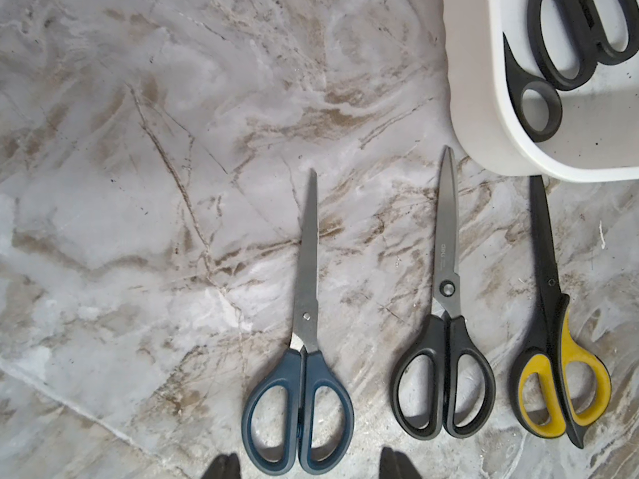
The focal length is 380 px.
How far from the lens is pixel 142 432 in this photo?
0.698 feet

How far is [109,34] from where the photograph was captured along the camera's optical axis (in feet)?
0.670

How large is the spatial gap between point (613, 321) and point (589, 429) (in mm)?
72

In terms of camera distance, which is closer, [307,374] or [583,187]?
[307,374]

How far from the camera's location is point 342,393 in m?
0.224

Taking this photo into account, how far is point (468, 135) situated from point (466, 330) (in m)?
0.108

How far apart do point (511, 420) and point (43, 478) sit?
11.20 inches

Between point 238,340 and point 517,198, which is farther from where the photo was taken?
point 517,198

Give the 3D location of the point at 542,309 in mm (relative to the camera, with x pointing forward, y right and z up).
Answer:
(251, 146, -44)

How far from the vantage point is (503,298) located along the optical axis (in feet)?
0.810

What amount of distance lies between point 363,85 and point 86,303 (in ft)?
0.634

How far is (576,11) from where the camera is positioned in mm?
235

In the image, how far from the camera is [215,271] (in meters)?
0.217

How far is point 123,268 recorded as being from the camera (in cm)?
20.9

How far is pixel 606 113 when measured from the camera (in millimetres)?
252

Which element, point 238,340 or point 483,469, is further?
point 483,469

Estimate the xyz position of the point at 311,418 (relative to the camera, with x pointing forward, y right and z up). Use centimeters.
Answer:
(21.8, -0.5, -9.7)

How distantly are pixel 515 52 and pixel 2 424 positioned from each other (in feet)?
1.168

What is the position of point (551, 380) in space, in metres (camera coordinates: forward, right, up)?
(0.244, 0.148, -0.085)

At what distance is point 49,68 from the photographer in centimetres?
20.0

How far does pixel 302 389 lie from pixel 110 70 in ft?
0.642
